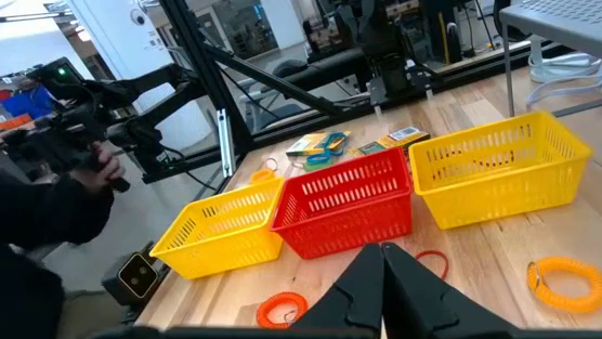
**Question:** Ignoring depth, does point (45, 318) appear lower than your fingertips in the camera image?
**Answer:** Yes.

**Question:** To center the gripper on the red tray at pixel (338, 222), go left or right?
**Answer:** Left, as far as I can tell.

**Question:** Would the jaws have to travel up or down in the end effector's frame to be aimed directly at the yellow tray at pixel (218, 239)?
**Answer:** In gripper coordinates, the vertical direction toward the yellow tray at pixel (218, 239) is down.

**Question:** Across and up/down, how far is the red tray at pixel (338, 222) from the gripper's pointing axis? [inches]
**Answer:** To line the gripper up with the red tray at pixel (338, 222) in its own frame, it should move 0.8 in left and 3.7 in down.

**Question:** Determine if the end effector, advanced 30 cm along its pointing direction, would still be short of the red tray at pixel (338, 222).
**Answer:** No.

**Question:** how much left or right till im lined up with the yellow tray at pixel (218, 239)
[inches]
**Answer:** Should be 6.0 in left.

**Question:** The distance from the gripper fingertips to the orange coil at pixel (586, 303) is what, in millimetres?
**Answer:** Distance is 209 mm.

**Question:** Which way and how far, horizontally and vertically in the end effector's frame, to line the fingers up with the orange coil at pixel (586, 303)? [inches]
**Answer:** It's 6.0 in right and 3.8 in down in the gripper's frame.

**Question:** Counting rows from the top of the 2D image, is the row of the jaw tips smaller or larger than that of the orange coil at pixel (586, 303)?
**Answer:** The row number is smaller for the jaw tips.

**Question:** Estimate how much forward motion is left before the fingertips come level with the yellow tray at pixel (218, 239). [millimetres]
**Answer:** Approximately 245 mm.

